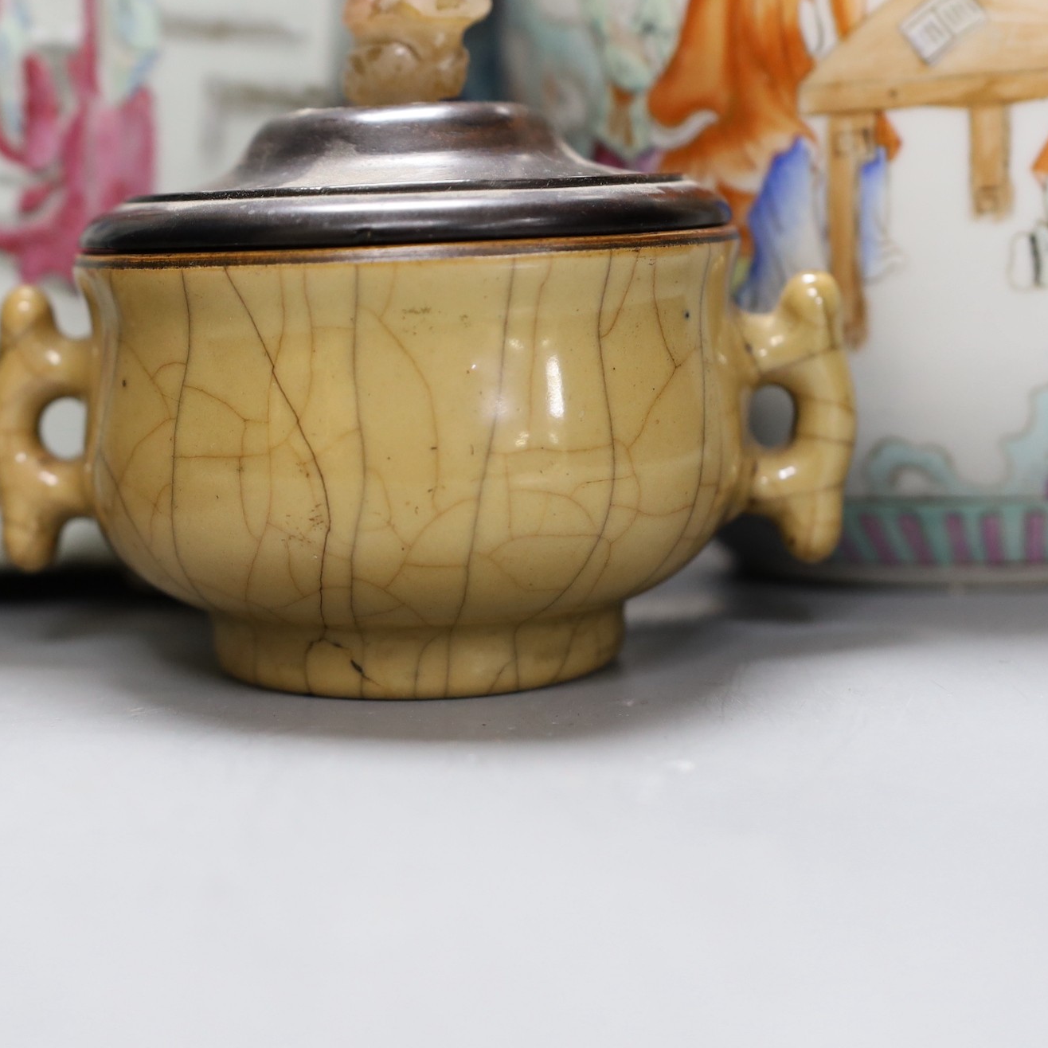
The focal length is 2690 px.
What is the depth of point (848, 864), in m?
0.36
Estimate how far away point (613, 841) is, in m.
0.37
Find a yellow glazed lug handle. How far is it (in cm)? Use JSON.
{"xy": [17, 426], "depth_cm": 45.9}
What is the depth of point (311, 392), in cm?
41.3
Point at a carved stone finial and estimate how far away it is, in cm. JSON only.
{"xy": [412, 37], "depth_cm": 44.2}
